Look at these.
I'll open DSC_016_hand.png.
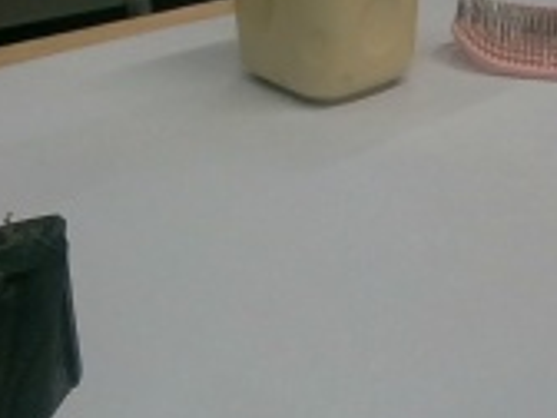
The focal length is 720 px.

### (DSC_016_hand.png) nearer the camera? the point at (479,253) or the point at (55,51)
the point at (479,253)

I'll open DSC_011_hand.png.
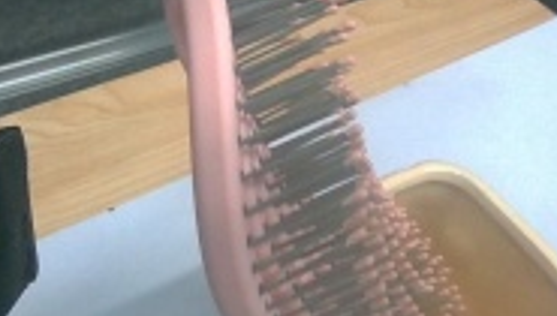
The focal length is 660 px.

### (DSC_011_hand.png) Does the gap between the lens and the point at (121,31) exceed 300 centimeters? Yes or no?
no

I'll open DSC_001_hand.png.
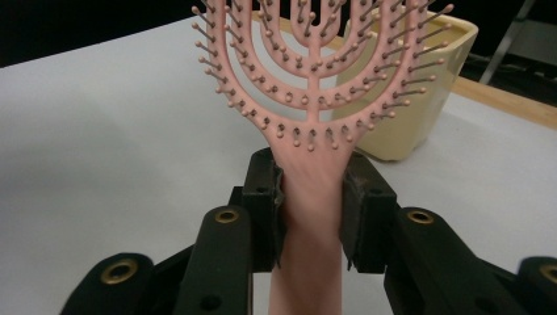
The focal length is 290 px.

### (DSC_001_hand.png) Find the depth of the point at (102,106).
32.1 centimeters

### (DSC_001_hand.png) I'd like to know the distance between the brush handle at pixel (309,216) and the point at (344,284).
12.5 centimeters

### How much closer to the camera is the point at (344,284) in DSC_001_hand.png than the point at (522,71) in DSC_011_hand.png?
25.4 centimeters

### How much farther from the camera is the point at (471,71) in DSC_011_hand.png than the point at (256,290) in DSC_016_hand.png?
17.3 centimeters

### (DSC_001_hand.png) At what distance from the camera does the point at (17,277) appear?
18.4 centimeters

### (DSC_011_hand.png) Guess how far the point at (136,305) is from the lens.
28.9 centimeters

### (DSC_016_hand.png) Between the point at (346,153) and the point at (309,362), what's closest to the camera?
the point at (309,362)

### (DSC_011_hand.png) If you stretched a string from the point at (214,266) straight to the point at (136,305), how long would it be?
19.8 centimeters

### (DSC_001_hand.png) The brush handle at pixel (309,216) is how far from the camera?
8.3 centimeters

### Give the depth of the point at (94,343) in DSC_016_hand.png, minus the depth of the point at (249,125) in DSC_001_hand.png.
-6.8 centimeters

